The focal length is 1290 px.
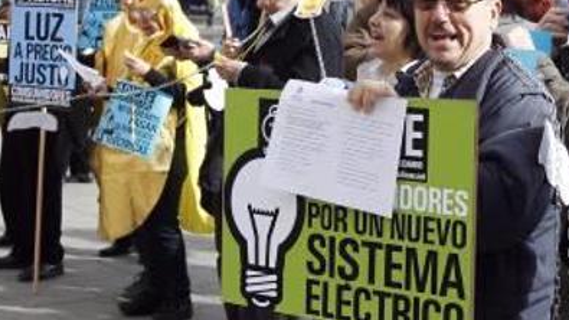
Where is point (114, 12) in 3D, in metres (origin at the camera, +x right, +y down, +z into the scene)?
(-1.03, -0.90, 7.85)

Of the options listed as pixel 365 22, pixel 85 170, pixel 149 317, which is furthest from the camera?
pixel 85 170

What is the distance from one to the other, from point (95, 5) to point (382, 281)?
5.16m

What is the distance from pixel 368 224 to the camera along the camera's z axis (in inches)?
123

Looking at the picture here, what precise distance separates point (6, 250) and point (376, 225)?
6.08 meters

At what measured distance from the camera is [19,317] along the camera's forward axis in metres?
7.14

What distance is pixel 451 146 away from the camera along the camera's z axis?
117 inches

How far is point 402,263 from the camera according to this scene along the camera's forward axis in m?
3.06

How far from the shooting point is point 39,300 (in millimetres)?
7505

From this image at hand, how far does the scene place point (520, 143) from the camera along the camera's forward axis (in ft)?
9.96

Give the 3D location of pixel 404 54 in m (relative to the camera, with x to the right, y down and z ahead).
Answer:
(0.42, -0.37, 4.53)

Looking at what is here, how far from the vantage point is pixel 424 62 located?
11.2ft

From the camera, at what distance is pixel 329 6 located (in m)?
5.70

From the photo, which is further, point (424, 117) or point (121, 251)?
point (121, 251)

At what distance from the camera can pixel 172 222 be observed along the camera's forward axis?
7046mm

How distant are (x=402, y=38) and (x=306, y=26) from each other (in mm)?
980

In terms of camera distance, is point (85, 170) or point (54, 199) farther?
point (85, 170)

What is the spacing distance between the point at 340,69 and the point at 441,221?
2623 millimetres

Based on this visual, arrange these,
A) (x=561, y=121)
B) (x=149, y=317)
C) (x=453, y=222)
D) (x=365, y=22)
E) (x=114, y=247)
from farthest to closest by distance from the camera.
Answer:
(x=114, y=247), (x=149, y=317), (x=365, y=22), (x=561, y=121), (x=453, y=222)

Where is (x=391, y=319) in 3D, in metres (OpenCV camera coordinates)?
(0.26, 0.38, 3.10)

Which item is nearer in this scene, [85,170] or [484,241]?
[484,241]

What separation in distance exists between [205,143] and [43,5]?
134cm

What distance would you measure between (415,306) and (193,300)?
457 centimetres
